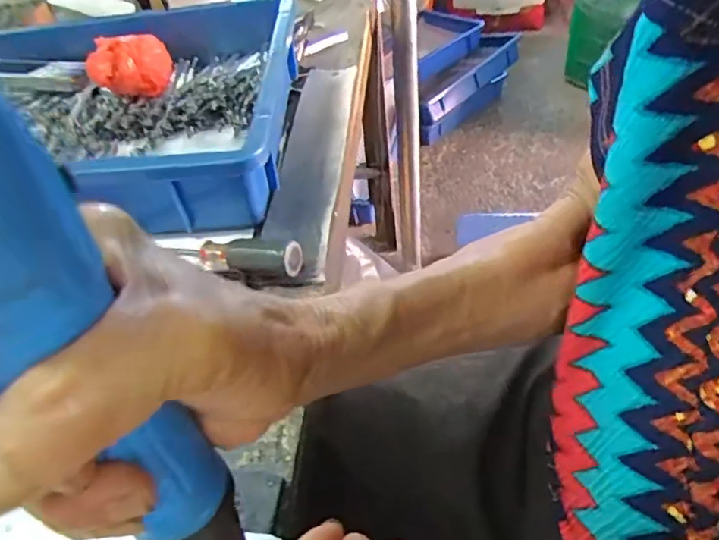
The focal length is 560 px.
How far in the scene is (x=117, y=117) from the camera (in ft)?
1.791

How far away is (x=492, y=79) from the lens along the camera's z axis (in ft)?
6.459

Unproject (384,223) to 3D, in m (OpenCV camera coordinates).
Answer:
(0.063, -0.119, 1.438)

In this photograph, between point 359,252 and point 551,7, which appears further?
point 551,7

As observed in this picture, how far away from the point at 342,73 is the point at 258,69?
4.20 inches

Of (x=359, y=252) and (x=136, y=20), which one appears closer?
(x=136, y=20)

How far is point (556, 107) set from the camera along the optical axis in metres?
1.923

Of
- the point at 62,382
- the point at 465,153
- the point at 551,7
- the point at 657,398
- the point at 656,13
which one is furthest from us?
the point at 551,7

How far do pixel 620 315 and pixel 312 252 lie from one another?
225 mm

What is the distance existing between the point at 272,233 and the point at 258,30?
0.977 feet

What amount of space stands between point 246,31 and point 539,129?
143.2 centimetres

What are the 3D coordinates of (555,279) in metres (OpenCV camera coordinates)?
(0.088, 0.004, 0.253)

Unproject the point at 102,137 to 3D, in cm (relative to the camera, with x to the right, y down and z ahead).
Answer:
(-25.7, -13.2, 56.0)

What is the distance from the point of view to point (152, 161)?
1.255 feet

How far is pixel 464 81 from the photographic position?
170.8cm

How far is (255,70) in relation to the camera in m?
0.551

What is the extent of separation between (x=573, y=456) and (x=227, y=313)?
18.3 cm

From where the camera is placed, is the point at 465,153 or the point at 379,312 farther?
the point at 465,153

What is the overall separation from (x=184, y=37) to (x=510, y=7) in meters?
2.155

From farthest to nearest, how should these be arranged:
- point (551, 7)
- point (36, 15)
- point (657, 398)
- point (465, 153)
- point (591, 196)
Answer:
1. point (551, 7)
2. point (465, 153)
3. point (36, 15)
4. point (591, 196)
5. point (657, 398)

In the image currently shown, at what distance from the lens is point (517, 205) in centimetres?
154.1

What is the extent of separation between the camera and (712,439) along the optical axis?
18.0 cm

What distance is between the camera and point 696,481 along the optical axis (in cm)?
18.6
